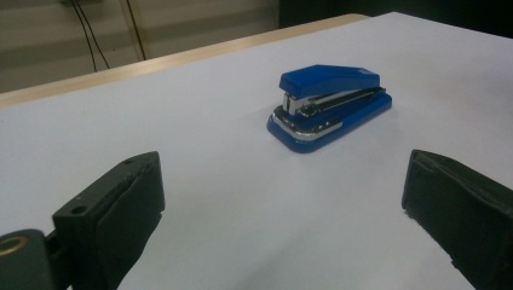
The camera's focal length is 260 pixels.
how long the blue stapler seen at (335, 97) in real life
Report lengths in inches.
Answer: 4 in
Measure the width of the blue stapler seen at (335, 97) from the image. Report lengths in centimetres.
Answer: 7 cm
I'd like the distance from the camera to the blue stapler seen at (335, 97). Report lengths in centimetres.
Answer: 24 cm
